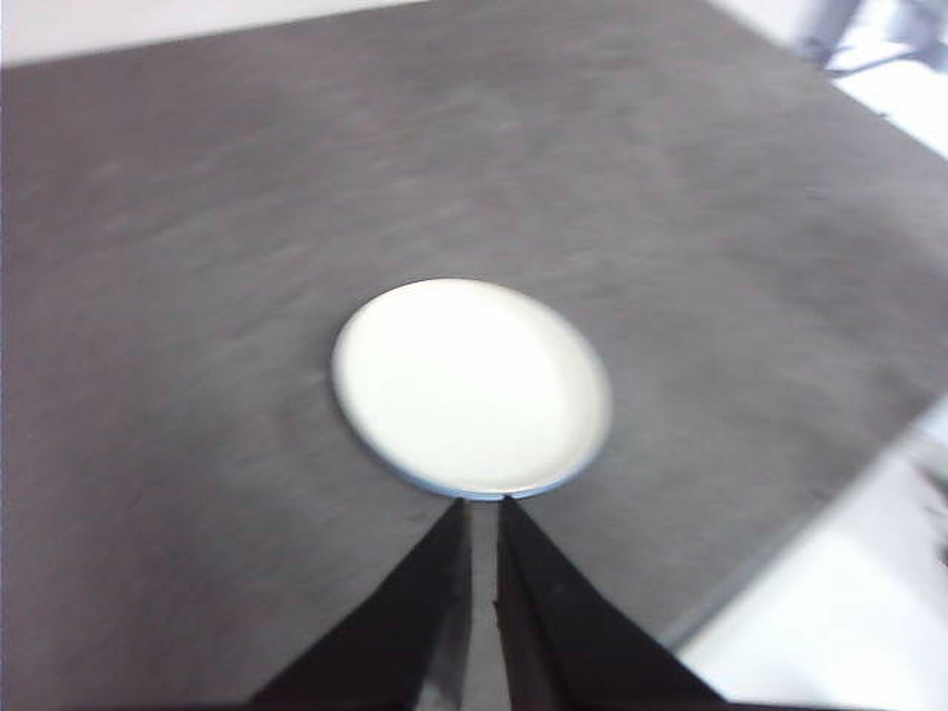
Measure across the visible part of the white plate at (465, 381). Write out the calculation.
Physical span: about 22.4 cm
Opposite edges: (332, 371), (610, 406)
Apparent span = sqrt((610 - 332)^2 + (406 - 371)^2) = 280 px
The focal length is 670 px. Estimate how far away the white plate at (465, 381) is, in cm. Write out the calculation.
Distance = focal length * physical span / apparent span = 670 * 22.4 / 280 = 53.6 cm
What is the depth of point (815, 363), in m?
0.625
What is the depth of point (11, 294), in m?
0.514
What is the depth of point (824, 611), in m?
0.475
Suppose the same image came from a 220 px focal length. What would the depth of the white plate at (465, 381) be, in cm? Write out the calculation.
Distance = focal length * physical span / apparent span = 220 * 22.4 / 280 = 17.6 cm
